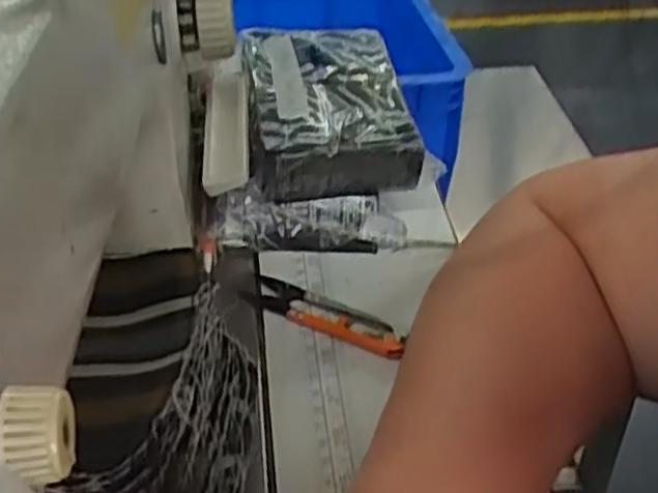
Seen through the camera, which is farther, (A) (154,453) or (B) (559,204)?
(B) (559,204)

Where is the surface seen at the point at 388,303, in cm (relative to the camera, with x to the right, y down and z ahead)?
(3.2, 3.1, 44.2)

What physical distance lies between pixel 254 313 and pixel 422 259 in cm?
10.2

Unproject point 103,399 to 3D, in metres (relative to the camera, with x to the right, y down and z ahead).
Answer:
(-0.086, 0.058, 0.314)

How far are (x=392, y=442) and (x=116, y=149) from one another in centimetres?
15.6

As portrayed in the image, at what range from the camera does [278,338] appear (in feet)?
1.40

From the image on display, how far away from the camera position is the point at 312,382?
40.5 centimetres

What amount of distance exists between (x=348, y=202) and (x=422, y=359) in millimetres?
155

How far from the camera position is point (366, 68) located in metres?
0.52

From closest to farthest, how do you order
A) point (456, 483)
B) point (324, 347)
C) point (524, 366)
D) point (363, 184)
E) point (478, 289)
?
1. point (456, 483)
2. point (524, 366)
3. point (478, 289)
4. point (324, 347)
5. point (363, 184)

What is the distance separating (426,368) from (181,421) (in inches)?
3.99

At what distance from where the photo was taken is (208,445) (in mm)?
324

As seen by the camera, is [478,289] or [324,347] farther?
[324,347]

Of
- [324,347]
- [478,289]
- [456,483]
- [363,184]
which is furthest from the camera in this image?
[363,184]

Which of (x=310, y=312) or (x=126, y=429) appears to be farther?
(x=310, y=312)

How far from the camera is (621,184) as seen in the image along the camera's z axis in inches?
14.53

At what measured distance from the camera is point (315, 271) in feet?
1.52

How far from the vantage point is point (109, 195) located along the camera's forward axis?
35.5 centimetres

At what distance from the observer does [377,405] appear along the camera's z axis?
39.4cm

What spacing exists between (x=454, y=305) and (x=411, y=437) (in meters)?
0.09

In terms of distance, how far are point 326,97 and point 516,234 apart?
0.516 ft

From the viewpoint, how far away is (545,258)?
37.0 centimetres

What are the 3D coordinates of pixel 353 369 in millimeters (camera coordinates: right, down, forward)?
(12, 62, 412)
